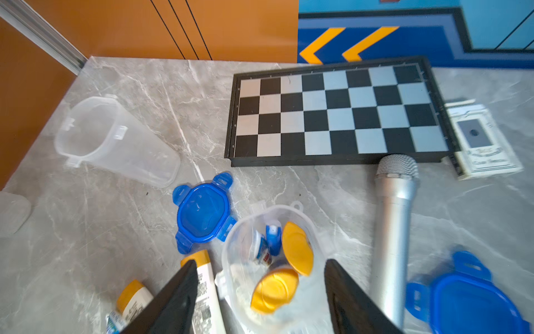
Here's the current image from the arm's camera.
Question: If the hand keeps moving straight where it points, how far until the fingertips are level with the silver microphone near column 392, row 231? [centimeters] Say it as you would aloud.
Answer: ten centimetres

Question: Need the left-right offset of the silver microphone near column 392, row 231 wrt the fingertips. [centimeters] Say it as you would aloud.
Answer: sixteen centimetres right

